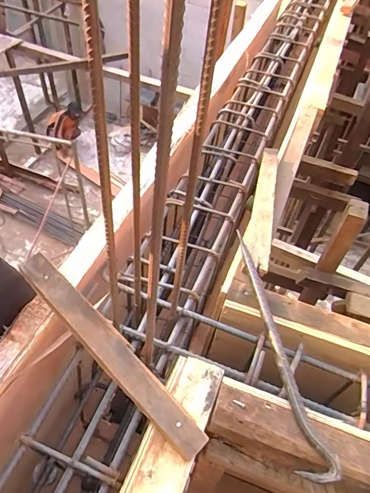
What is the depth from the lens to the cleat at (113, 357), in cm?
50.1
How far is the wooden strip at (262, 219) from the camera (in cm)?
74.1
